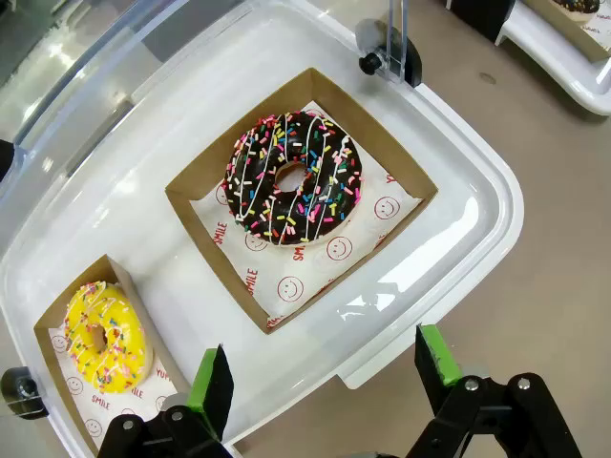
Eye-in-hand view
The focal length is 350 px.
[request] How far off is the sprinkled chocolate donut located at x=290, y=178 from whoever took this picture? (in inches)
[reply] 9.2 in.
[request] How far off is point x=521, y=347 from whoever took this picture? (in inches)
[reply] 8.5 in.
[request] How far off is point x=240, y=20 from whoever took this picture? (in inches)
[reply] 11.0 in.
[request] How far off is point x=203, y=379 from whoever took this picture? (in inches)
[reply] 4.4 in.
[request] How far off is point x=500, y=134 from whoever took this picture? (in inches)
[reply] 9.4 in.
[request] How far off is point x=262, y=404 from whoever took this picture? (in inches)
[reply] 9.0 in.
